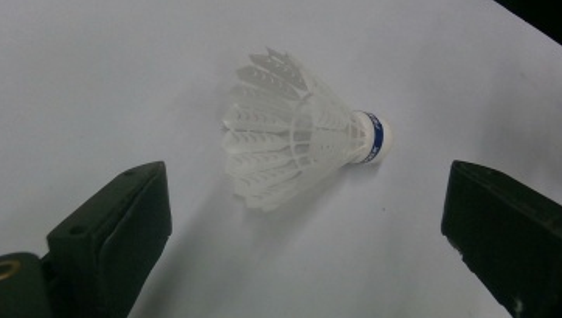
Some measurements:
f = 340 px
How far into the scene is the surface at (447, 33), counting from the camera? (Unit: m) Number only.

0.269

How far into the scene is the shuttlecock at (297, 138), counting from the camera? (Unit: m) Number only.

0.173

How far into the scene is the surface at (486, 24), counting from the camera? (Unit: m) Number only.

0.294

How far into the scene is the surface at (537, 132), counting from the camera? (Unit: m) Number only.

0.243

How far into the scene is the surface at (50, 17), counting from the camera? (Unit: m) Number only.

0.162

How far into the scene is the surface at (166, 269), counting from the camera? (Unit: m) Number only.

0.126

